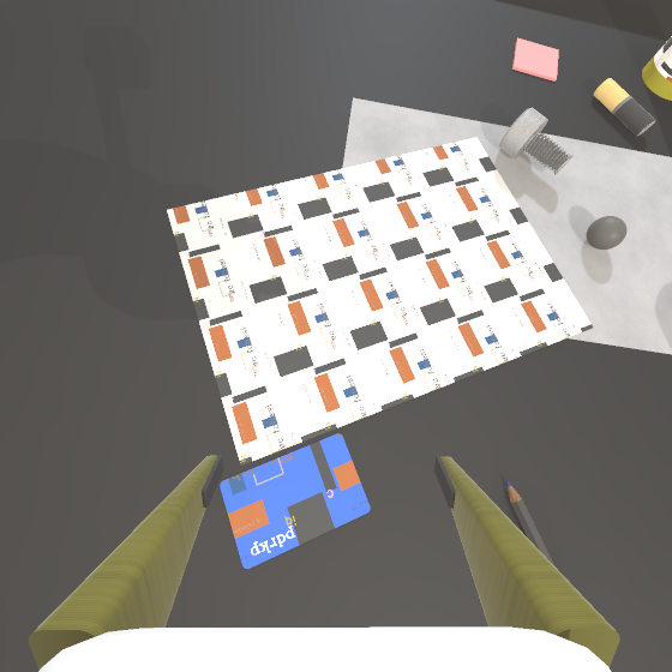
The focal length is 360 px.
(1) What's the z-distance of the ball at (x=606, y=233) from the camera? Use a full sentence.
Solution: The ball at (x=606, y=233) is at a depth of 12 inches.
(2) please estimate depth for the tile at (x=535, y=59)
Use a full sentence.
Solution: From the lens, the tile at (x=535, y=59) is about 15 inches away.
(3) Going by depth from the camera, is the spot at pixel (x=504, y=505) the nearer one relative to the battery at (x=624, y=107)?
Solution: yes
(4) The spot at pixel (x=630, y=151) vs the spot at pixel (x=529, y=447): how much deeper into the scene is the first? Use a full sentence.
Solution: The range offset of the spot at pixel (x=630, y=151) beyond the spot at pixel (x=529, y=447) is 4 inches.
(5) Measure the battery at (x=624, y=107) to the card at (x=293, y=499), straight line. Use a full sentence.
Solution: The battery at (x=624, y=107) and the card at (x=293, y=499) sit about 19 inches from each other.
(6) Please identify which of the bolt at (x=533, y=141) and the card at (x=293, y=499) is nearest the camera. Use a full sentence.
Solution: In this photo, of the bolt at (x=533, y=141) and the card at (x=293, y=499), the one closer to the camera is the card.
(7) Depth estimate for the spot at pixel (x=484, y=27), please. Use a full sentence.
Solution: The camera is separated from the spot at pixel (x=484, y=27) by 16 inches.
